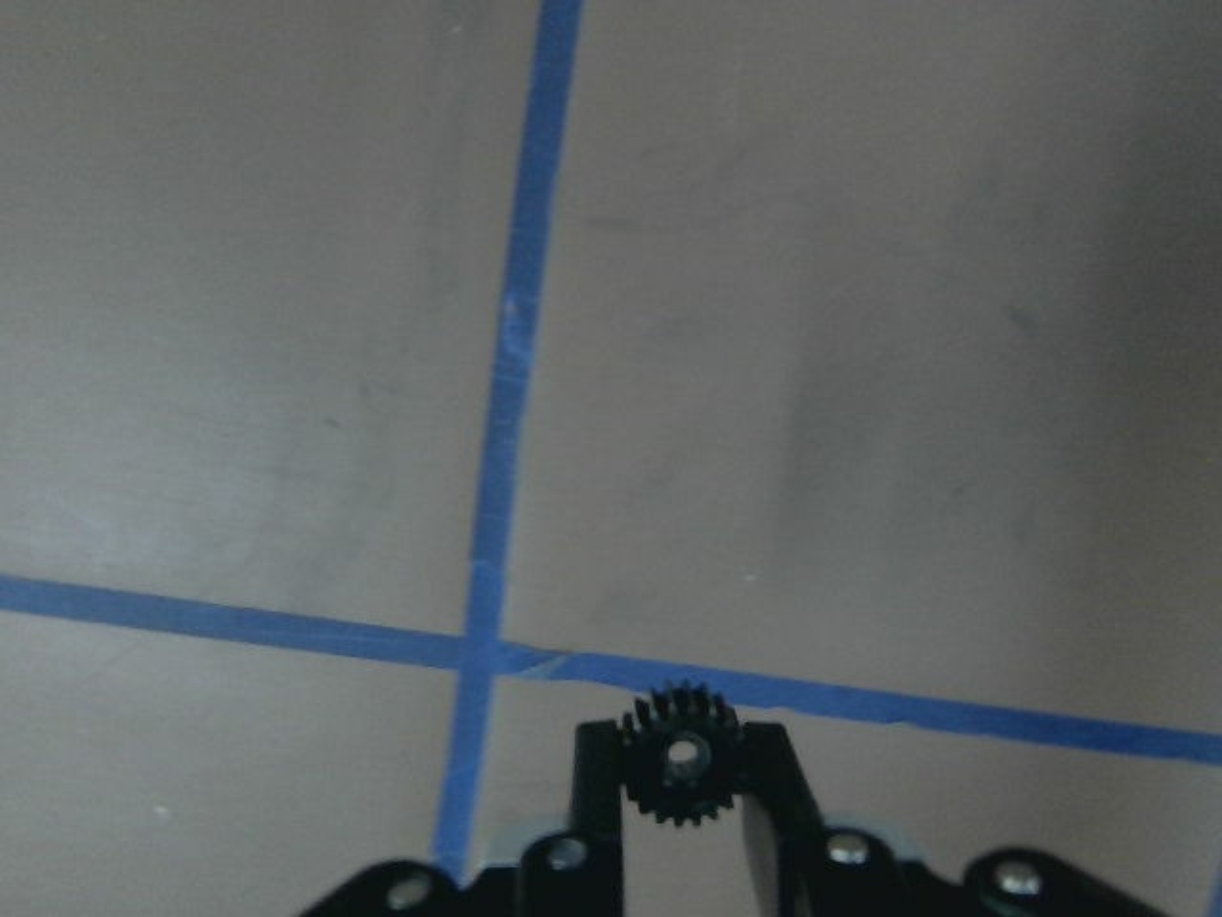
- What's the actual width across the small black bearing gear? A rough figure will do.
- 2 cm
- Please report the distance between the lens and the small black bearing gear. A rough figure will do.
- 15 cm
